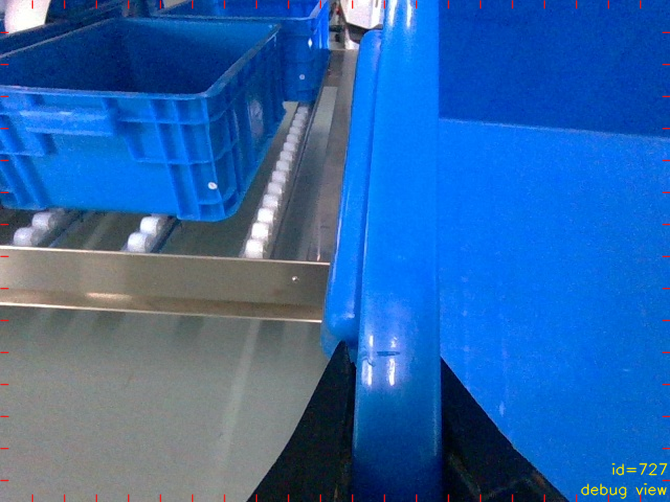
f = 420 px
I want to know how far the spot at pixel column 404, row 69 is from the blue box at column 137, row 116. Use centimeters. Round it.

46 cm

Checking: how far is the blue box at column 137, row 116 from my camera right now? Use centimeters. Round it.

47 cm

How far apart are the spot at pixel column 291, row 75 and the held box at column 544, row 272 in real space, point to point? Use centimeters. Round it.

75 cm

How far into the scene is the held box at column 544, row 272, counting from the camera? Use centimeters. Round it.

26 cm

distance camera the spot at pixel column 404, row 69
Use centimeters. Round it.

10 cm

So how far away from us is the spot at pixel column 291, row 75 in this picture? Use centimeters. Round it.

85 cm

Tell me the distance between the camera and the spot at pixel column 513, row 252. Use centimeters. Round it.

26 cm

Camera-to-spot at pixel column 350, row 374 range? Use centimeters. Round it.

8 cm

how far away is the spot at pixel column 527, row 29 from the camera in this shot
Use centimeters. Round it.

26 cm

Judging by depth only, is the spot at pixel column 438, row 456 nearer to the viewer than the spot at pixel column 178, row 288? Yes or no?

yes

